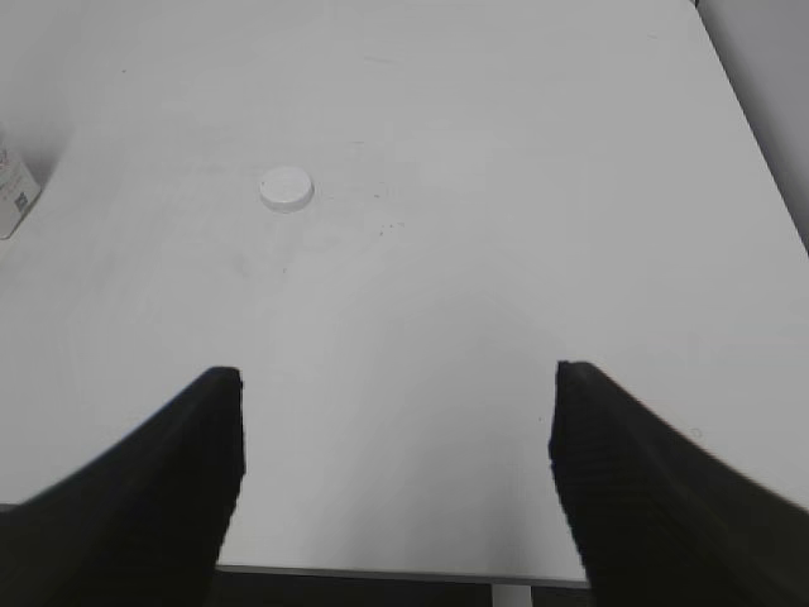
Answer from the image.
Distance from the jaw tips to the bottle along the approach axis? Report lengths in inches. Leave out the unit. 13.2
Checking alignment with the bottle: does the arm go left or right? left
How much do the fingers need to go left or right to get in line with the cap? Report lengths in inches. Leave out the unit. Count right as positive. -3.2
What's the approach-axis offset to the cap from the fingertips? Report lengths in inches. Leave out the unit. 14.2
